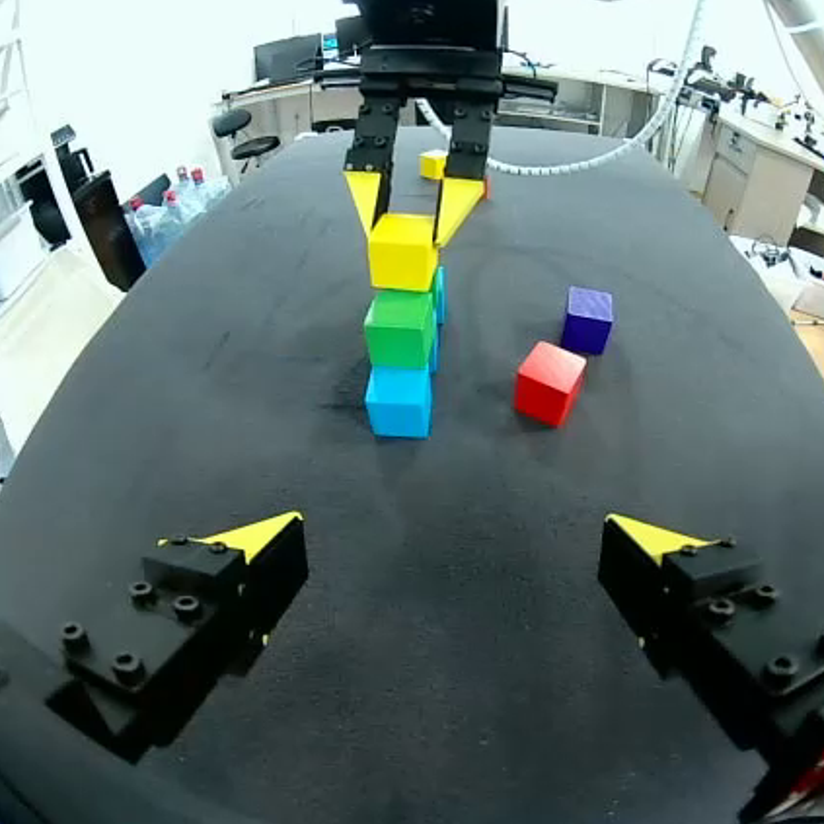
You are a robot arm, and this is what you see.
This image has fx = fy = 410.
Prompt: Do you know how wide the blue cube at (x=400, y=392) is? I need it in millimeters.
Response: That'd be about 33 mm.

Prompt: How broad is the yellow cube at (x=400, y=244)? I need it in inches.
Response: Just about 1.3 in.

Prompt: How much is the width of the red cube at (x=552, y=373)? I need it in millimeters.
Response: I'd put it at 33 mm.

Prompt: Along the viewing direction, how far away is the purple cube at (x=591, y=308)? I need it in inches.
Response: The depth is 9.8 in.

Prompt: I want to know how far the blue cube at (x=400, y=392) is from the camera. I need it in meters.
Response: The camera is 0.205 m from the blue cube at (x=400, y=392).

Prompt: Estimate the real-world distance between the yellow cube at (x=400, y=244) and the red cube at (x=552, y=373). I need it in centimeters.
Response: About 10.2 cm, straight-line.

